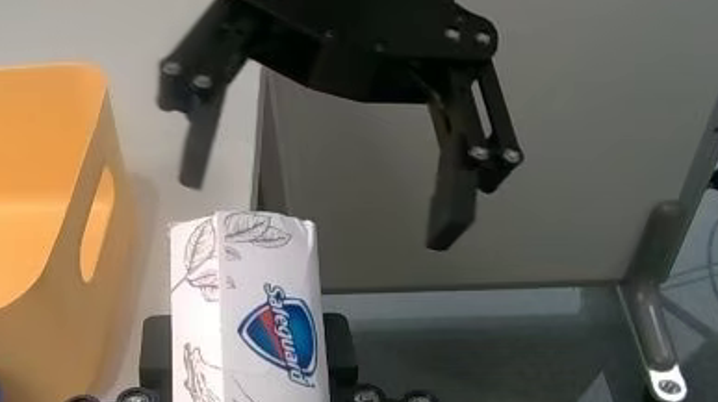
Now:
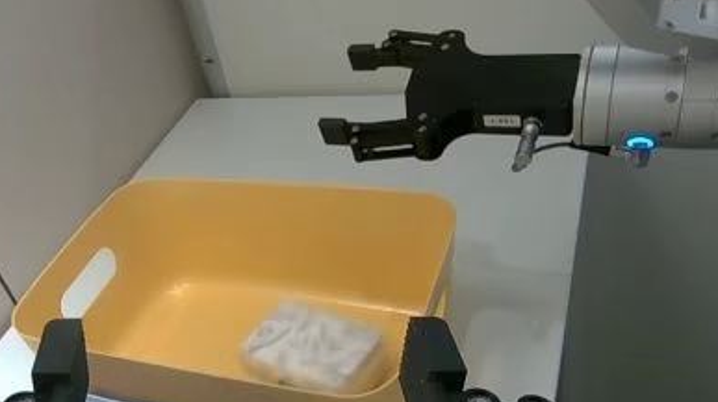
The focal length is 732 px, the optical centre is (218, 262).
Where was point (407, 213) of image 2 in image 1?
[61, 91]
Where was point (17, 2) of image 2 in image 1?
out of view
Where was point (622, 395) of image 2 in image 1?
[350, 260]
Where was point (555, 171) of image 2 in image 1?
hidden
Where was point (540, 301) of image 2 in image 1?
[228, 171]
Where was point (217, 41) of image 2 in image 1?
out of view
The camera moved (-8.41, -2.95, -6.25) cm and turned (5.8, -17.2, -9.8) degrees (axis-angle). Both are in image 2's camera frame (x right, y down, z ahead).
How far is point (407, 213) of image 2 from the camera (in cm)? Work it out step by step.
Match in image 1: (61, 91)
Lens distortion: small
With the camera's turn undone = (61, 91) rotated by (-5.8, 17.2, 9.8) degrees = (307, 165)
Parallax in x = 307 - 407 = -100 px
Pixels from centre = 307 - 218 = 89 px
Depth = (focal length * move right - pixels from centre * move ahead) / parallax = (732 * (-8.41) - 89 * (-6.25)) / (-100) = (-6156.12 - (-556.25)) / (-100) = -5599.87 / (-100) = 56.0 cm
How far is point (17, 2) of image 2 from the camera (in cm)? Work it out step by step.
Match in image 1: out of view, so can't triangulate
Estimated depth: about 66.0 cm
